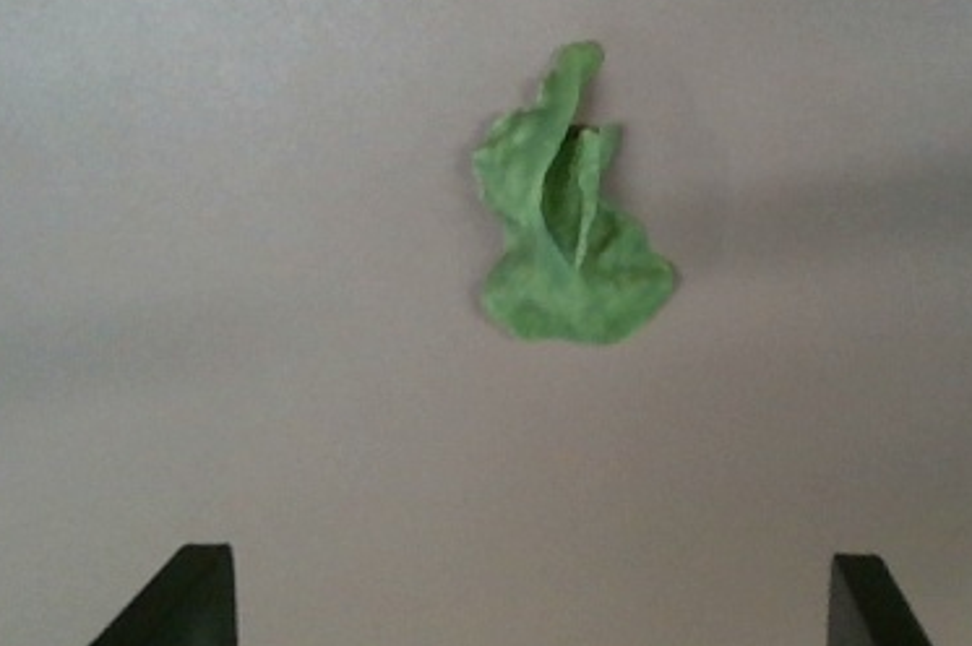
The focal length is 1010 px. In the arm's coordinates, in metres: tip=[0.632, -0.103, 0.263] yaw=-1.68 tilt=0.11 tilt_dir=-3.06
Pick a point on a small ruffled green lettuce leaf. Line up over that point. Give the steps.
Small ruffled green lettuce leaf: pixel (579, 274)
Going straight down, the gripper lands at: (558, 272)
Gap right in the picture ≈ 0.008 m
Gap up in the picture ≈ -0.001 m
Picture right, in the arm's axes = (cos(yaw), sin(yaw)) = (cos(-1.68), sin(-1.68)) = (-0.109, -0.994)
Picture up, in the arm's axes = (-sin(yaw), cos(yaw)) = (0.994, -0.109)
Move = gap right × picture right + gap up × picture up = 0.008 × (-0.109, -0.994) + (-0.001) × (0.994, -0.109) = (-0.002, -0.008) m
Goal = tip + move = (0.632, -0.103) + (-0.002, -0.008) = (0.630, -0.111) m
Distance to move = √((-0.002)² + (-0.008)²) = 0.008 m
Lined up before the move (within 0.02 m)? 0.008 < 0.02, so yes
